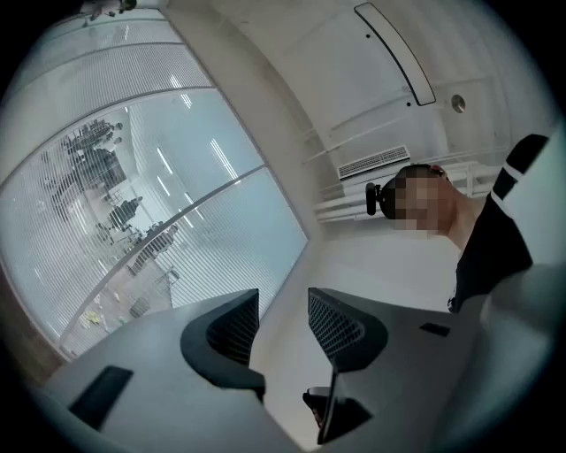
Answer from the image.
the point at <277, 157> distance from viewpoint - 136.3 centimetres
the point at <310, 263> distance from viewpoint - 156.3 centimetres
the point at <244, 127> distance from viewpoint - 110.2 centimetres
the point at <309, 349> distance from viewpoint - 82.4 centimetres
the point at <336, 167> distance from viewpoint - 177.2 centimetres
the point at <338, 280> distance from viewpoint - 125.5 centimetres
